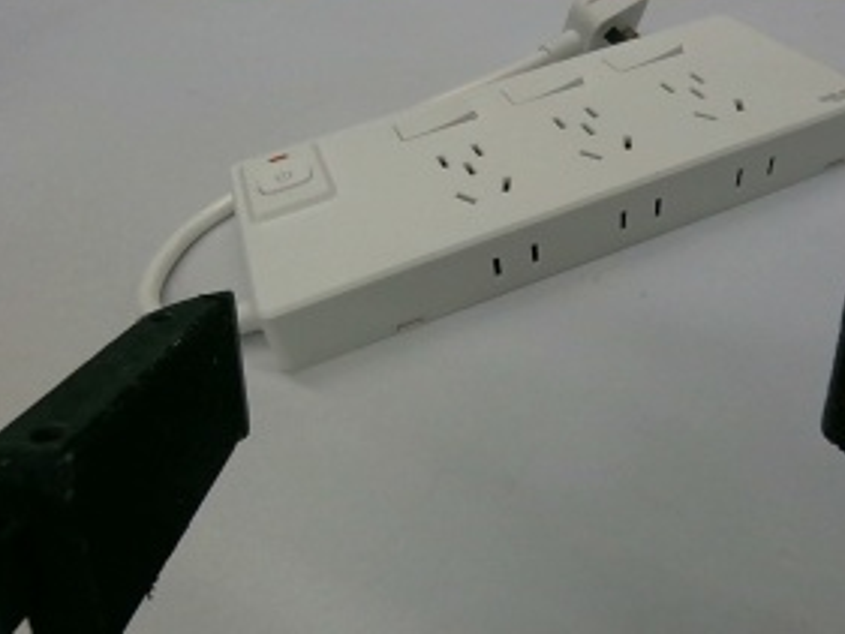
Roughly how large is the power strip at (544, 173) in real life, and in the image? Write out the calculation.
Physical span ≈ 20.8 cm
Edges: (252, 271), (840, 75)
Span in pixels = sqrt((840 - 252)^2 + (271 - 75)^2) = 620 px
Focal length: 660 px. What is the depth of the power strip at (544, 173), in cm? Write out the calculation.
Distance from the camera = focal length * physical span / span in pixels = 660 * 20.8 / 620 = 22.1 cm
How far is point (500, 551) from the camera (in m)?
0.147
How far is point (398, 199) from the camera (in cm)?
20.8
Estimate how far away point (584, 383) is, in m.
0.178
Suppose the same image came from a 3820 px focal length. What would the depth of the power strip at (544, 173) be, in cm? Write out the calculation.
Distance from the camera = focal length * physical span / span in pixels = 3820 * 20.8 / 620 = 128.2 cm
